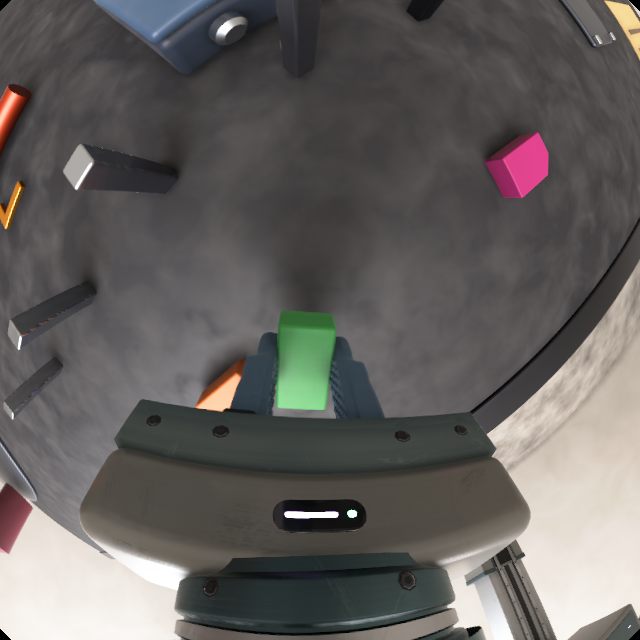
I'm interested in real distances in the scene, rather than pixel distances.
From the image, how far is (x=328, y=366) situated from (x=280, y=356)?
26 millimetres

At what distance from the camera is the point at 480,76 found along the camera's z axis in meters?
0.124

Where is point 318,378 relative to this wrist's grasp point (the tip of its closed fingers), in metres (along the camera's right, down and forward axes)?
(0.009, 0.015, -0.017)

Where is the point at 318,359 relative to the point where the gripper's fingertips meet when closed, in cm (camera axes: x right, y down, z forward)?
(0.9, 0.3, -2.2)

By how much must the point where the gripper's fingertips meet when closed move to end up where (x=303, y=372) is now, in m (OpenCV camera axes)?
(0.001, 0.011, -0.019)

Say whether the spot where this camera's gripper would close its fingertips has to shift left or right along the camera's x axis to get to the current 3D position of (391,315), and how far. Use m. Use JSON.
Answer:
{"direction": "right", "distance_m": 0.064}

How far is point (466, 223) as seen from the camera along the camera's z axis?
173 mm

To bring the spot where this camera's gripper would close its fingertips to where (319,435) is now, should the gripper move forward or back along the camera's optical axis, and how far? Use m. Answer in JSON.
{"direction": "back", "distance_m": 0.095}

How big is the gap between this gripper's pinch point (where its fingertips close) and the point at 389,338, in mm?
77

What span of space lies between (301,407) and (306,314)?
5.5 centimetres

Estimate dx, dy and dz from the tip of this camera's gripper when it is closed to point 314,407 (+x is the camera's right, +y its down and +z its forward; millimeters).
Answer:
(7, 34, -9)

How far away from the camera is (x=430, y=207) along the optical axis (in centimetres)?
16.8

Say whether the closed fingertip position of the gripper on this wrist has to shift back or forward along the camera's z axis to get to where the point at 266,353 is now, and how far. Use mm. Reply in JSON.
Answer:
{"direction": "back", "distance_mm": 31}

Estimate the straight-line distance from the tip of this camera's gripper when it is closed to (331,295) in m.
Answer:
0.047

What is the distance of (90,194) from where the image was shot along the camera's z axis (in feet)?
0.462

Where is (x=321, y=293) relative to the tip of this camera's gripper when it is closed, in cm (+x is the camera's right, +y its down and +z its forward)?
(1.1, -3.6, 2.5)

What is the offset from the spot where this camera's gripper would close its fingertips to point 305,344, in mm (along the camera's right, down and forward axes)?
(2, -5, -26)

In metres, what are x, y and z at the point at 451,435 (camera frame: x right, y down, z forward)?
(0.040, 0.035, 0.069)

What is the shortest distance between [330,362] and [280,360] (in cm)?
2.7

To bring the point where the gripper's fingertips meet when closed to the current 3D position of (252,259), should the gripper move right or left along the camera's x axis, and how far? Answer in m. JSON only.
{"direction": "left", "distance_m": 0.036}
